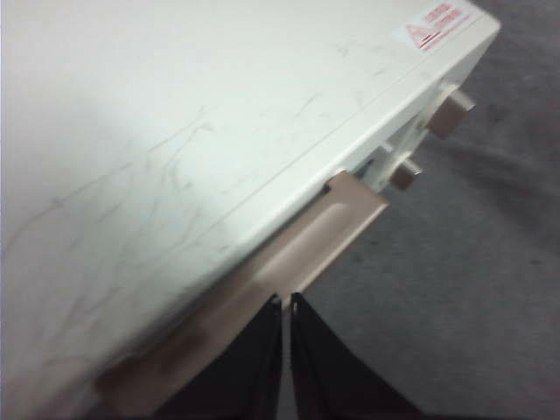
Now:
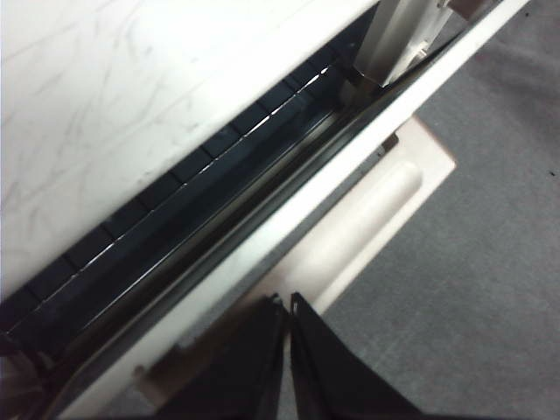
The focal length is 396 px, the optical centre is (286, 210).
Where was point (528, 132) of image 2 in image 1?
[506, 223]
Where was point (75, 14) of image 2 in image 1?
[131, 156]
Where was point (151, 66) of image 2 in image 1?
[191, 198]
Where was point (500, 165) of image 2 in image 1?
[484, 254]
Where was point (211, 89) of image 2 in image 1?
[238, 216]
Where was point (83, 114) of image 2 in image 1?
[136, 238]
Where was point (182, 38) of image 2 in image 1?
[215, 175]
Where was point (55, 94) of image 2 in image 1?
[114, 223]
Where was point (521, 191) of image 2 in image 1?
[504, 278]
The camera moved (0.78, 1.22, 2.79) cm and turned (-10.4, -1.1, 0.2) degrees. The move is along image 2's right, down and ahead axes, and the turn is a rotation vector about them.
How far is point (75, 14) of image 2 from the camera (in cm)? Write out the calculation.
Match in image 1: (131, 156)
Lens distortion: small
Without the rotation = (131, 156) rotated by (10.4, 1.1, -0.2) degrees = (133, 81)
Shift in y = 81 - 14 = 67 px
Pixels from centre = 81 - 210 = -129 px
Depth = (focal length * move down - pixels from centre * move ahead) / shift = (396 * 1.22 - (-129) * 2.79) / 67 = (483.12 - (-359.91)) / 67 = 843.03 / 67 = 12.6 cm
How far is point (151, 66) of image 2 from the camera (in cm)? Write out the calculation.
Match in image 1: (191, 198)
Lens distortion: small
Without the rotation = (191, 198) rotated by (10.4, 1.1, -0.2) degrees = (197, 125)
Shift in y = 125 - 66 = 59 px
Pixels from centre = 125 - 210 = -85 px
Depth = (focal length * move down - pixels from centre * move ahead) / shift = (396 * 1.22 - (-85) * 2.79) / 59 = (483.12 - (-237.15)) / 59 = 720.27 / 59 = 12.2 cm
